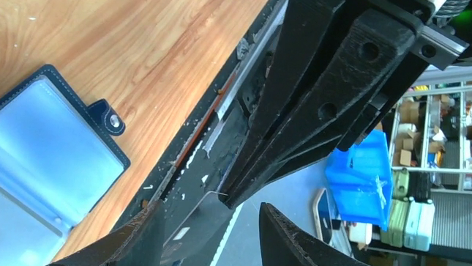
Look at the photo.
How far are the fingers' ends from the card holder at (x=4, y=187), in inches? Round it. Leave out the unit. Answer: 6
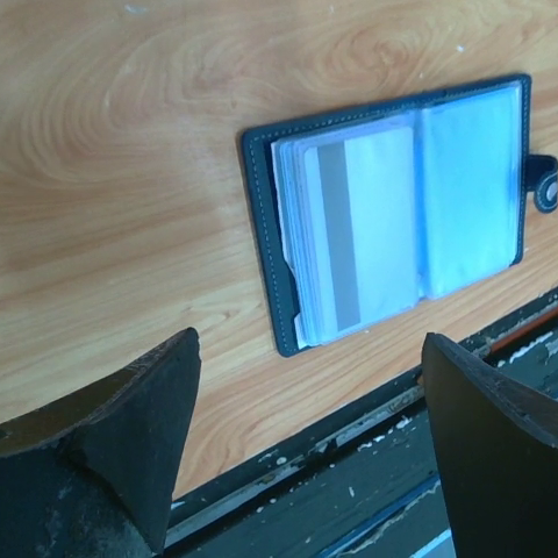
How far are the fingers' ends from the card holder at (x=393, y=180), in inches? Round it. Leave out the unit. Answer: 4
